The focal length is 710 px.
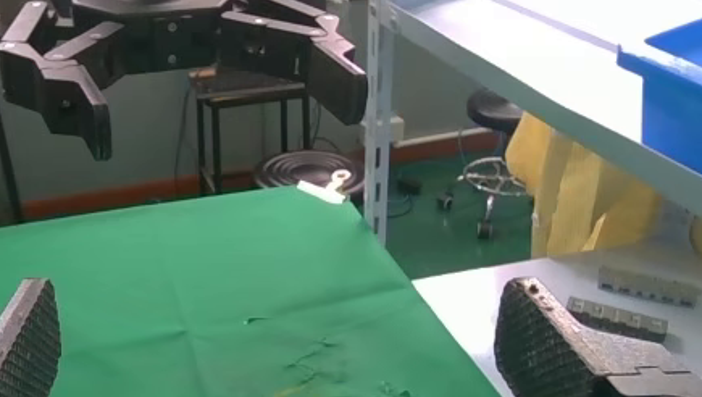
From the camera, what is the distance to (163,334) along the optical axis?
2.282 ft

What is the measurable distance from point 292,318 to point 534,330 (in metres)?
0.61

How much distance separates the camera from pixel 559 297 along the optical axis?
93.9 cm

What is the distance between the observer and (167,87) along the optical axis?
2.56 m

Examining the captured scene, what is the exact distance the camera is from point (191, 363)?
2.169 feet

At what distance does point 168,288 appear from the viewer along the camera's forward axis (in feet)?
2.52

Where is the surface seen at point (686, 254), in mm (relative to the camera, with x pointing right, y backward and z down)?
(454, -1043, 80)

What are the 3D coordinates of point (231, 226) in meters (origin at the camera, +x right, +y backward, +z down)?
(-0.154, -0.893, 0.036)

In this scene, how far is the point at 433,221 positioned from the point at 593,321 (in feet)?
5.59

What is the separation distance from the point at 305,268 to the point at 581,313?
1.145 ft

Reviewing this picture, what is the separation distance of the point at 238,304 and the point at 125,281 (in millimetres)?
140

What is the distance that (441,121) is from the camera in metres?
2.98

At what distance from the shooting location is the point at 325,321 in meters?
0.73

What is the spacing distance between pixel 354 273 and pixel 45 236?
397mm

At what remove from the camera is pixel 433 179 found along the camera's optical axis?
288.5 centimetres

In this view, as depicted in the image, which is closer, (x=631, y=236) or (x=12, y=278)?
(x=12, y=278)

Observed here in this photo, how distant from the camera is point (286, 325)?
0.72 meters

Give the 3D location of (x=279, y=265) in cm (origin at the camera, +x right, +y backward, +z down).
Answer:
(-8.4, -81.7, 7.8)

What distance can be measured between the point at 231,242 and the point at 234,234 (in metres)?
0.02
